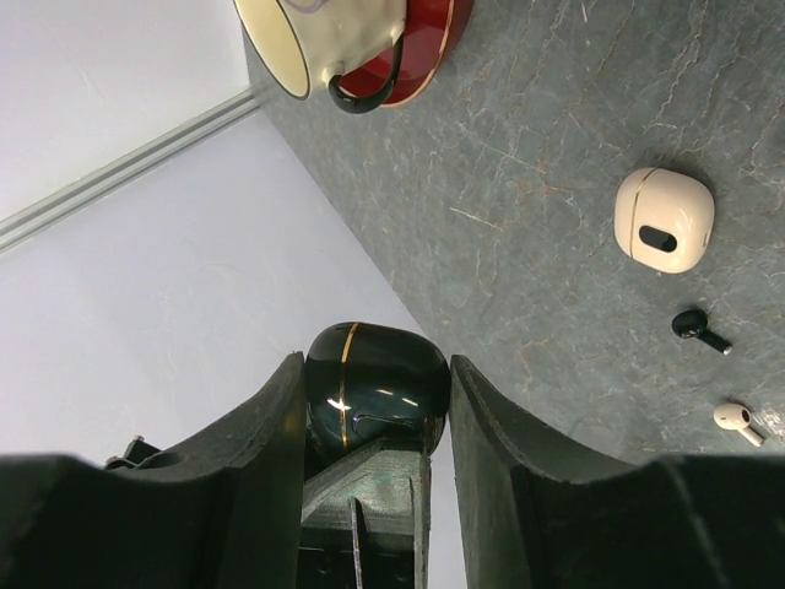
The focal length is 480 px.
Question: What side-to-side motion aligns the claw with the black earbud in centimetres? Positive means right.
Answer: 17

Question: If the end effector travels 10 cm straight along where it's pointed, does it stop short of the black earbud? (Y/N)
Answer: N

